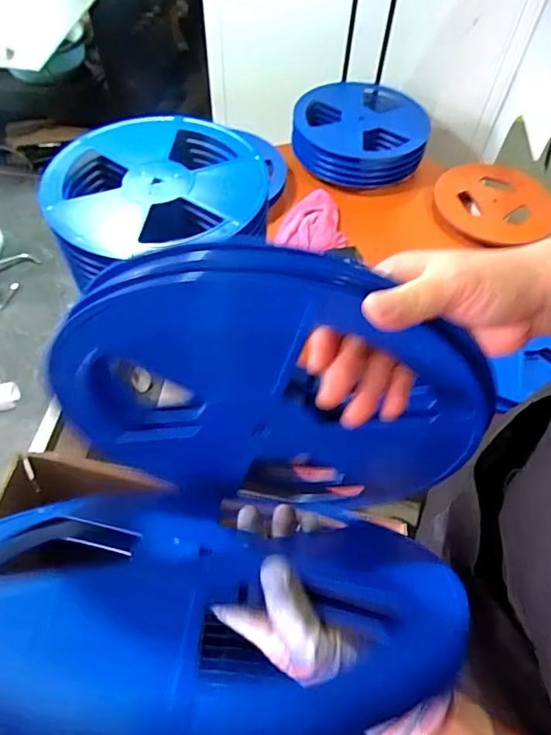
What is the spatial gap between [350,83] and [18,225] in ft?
2.840

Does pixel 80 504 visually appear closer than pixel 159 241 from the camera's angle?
Yes

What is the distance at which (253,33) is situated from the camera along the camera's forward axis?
1.246 m

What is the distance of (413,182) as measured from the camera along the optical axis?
1156 mm

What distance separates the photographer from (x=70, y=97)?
6.000 feet

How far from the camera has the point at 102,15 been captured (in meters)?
1.520

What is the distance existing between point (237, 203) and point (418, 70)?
83.1 cm

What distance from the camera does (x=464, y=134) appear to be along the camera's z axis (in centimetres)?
128.0

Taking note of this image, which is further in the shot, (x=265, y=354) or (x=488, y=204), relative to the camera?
(x=488, y=204)

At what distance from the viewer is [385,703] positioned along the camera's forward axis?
0.207 metres

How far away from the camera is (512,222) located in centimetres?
105.5

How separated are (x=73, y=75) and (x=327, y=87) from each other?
1049mm

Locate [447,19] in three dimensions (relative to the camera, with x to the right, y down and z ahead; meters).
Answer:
(0.397, -0.801, 1.125)

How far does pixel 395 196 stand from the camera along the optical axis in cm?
114.6

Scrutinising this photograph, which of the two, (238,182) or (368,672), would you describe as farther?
(238,182)

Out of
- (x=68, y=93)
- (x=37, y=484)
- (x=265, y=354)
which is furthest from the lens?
(x=68, y=93)

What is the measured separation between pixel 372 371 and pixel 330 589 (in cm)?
13.3

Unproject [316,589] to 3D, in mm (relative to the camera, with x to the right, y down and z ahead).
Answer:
(24, 134, 294)

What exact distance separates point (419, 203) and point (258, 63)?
2.078 ft

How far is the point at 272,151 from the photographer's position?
1.127 meters

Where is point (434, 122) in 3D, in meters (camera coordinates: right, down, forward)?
(0.420, -0.647, 1.290)

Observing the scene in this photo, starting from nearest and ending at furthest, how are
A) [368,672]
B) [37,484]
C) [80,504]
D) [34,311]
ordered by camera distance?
[368,672] → [80,504] → [37,484] → [34,311]

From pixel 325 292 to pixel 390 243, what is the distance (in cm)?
92.0
